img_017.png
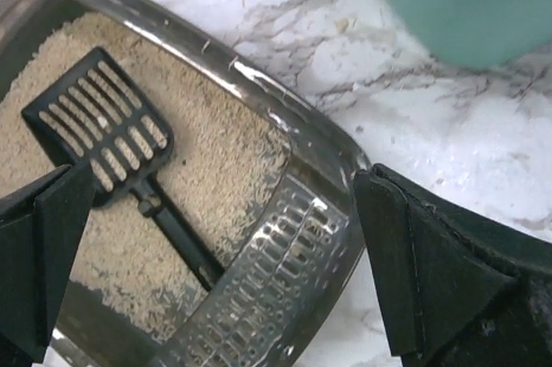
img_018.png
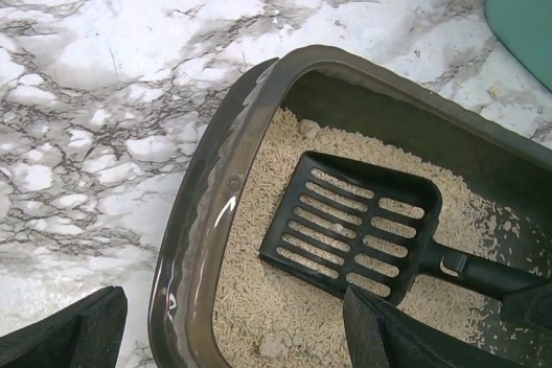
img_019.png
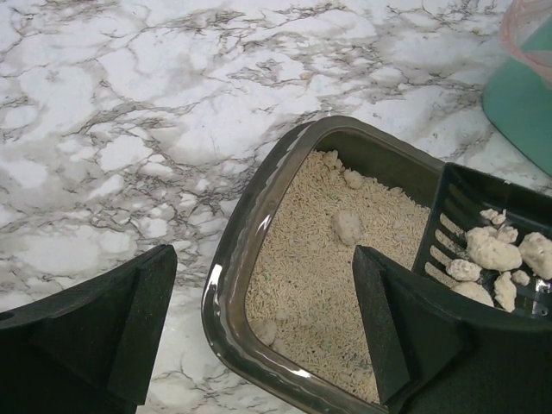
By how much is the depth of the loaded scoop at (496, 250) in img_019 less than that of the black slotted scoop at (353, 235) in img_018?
109 mm.

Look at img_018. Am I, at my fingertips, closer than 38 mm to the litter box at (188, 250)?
Nope.

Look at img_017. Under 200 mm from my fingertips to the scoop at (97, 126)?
Nope.

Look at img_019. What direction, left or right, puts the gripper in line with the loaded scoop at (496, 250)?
Right.

